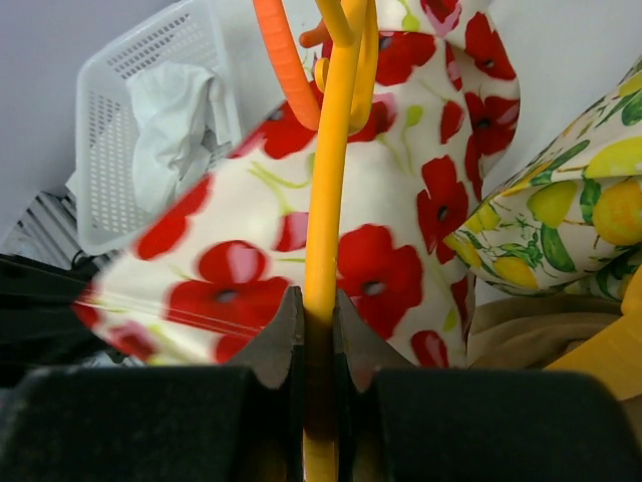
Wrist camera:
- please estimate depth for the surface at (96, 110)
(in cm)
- It's about 62.4 cm away.
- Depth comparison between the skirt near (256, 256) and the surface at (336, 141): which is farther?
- The skirt near (256, 256) is further away.
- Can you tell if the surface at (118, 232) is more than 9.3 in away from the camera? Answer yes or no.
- yes
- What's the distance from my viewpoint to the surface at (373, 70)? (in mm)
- That's 147 mm.
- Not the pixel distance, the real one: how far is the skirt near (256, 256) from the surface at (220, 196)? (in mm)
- Straight line: 36 mm.
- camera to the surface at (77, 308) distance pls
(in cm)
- It's 20.0 cm away.
